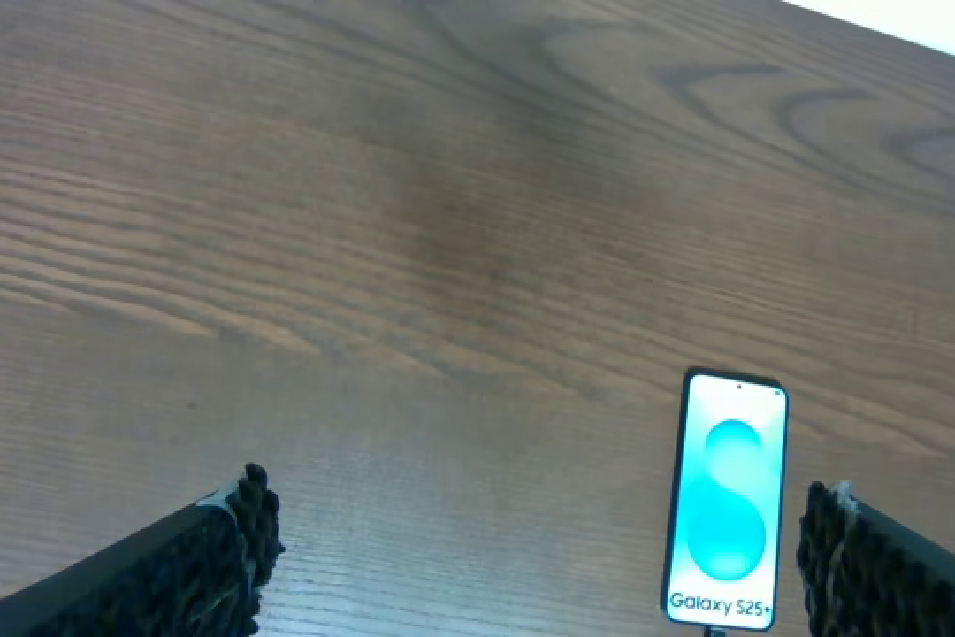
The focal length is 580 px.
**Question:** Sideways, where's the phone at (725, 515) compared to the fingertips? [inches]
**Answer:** right: 4.7

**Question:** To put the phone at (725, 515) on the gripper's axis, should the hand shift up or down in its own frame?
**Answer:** down

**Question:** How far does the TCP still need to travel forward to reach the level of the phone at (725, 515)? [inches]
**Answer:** 8.3

